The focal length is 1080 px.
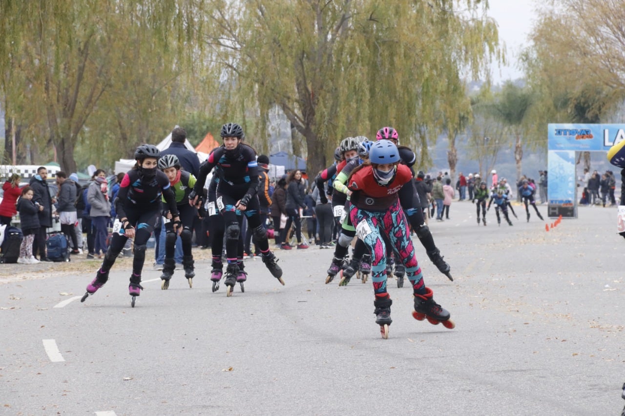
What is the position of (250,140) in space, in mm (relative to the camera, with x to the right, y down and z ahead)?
(-2133, -2325, 37031)

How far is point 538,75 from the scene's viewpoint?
65.7 metres

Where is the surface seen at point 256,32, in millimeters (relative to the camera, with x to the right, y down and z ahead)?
(-1535, -4825, 29672)

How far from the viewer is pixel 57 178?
21.9 m

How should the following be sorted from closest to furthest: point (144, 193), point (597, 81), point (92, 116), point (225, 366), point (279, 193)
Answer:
point (225, 366), point (144, 193), point (279, 193), point (92, 116), point (597, 81)

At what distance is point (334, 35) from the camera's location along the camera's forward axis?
30.3m

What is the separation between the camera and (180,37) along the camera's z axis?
742 inches

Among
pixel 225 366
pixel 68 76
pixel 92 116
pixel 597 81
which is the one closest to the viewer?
pixel 225 366

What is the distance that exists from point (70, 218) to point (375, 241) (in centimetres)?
1346

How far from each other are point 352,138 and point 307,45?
1631 centimetres

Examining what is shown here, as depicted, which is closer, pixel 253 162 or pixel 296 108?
pixel 253 162

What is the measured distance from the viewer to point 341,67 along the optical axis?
29.8 meters

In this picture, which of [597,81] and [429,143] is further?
[597,81]

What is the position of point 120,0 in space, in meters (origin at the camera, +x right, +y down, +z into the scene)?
(-3.50, -3.79, 19.77)

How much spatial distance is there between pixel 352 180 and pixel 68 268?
11.2 m

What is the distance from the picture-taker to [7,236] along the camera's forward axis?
66.1ft

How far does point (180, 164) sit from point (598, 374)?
943 cm

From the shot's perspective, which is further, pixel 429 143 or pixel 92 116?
pixel 92 116

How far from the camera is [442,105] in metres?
32.3

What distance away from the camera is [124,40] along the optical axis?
30594 millimetres

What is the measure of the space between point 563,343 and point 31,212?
13212 mm

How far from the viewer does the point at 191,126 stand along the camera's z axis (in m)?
72.3

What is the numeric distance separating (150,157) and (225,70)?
19.2 meters
